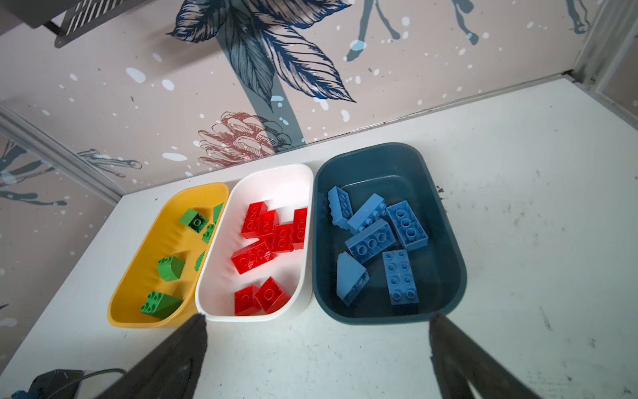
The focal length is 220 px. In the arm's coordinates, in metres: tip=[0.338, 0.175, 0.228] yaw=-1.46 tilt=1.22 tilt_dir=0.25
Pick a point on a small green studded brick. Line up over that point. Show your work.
Small green studded brick: pixel (160, 305)
Where the gripper would land: (382, 374)
Error right in the picture: about -0.322 m
Error up in the picture: about 0.090 m
Picture right, in the arm's axes = (cos(yaw), sin(yaw)) = (cos(-1.46), sin(-1.46)) = (0.111, -0.994)
Picture up, in the arm's axes = (-sin(yaw), cos(yaw)) = (0.994, 0.111)
Move = error right * picture right + error up * picture up = -0.322 * (0.111, -0.994) + 0.090 * (0.994, 0.111) = (0.054, 0.330) m
Target = tip + move = (0.338, 0.175) + (0.054, 0.330) = (0.392, 0.505) m
Distance to move = sqrt(0.054^2 + 0.330^2) = 0.334 m
Lined up to begin with (within 0.02 m)? 0.334 >= 0.02, so no
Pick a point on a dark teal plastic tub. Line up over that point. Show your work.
Dark teal plastic tub: pixel (386, 169)
Where the gripper would land: (382, 374)
Error right in the picture: about 0.061 m
Error up in the picture: about 0.263 m
Picture right, in the arm's axes = (cos(yaw), sin(yaw)) = (cos(-1.46), sin(-1.46)) = (0.111, -0.994)
Picture up, in the arm's axes = (-sin(yaw), cos(yaw)) = (0.994, 0.111)
Move = error right * picture right + error up * picture up = 0.061 * (0.111, -0.994) + 0.263 * (0.994, 0.111) = (0.268, -0.031) m
Target = tip + move = (0.338, 0.175) + (0.268, -0.031) = (0.606, 0.144) m
Distance to move = sqrt(0.268^2 + (-0.031)^2) = 0.270 m
Lined up to begin with (within 0.02 m)? 0.270 >= 0.02, so no
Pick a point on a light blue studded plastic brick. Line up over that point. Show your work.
Light blue studded plastic brick: pixel (413, 237)
Where the gripper would land: (382, 374)
Error right in the picture: about 0.070 m
Error up in the picture: about 0.134 m
Picture right, in the arm's axes = (cos(yaw), sin(yaw)) = (cos(-1.46), sin(-1.46)) = (0.111, -0.994)
Picture up, in the arm's axes = (-sin(yaw), cos(yaw)) = (0.994, 0.111)
Move = error right * picture right + error up * picture up = 0.070 * (0.111, -0.994) + 0.134 * (0.994, 0.111) = (0.141, -0.055) m
Target = tip + move = (0.338, 0.175) + (0.141, -0.055) = (0.479, 0.120) m
Distance to move = sqrt(0.141^2 + (-0.055)^2) = 0.151 m
Lined up to begin with (within 0.02 m)? 0.151 >= 0.02, so no
